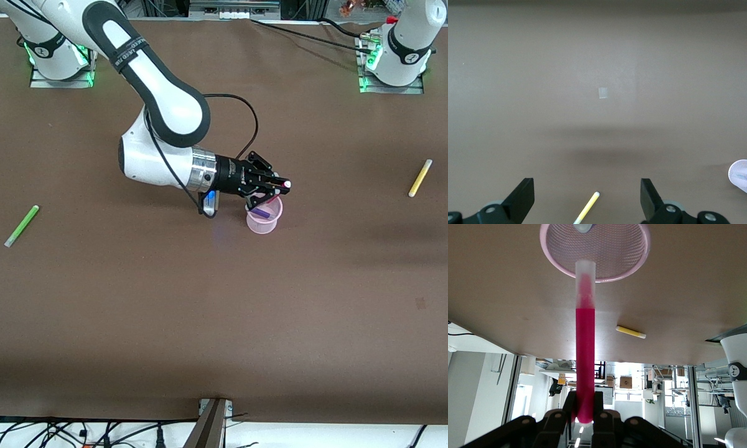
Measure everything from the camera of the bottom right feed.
the magenta pink pen seen at (x=584, y=364) physical width = 0.013 m
longest extent of the magenta pink pen seen at (x=584, y=364) = 0.121 m
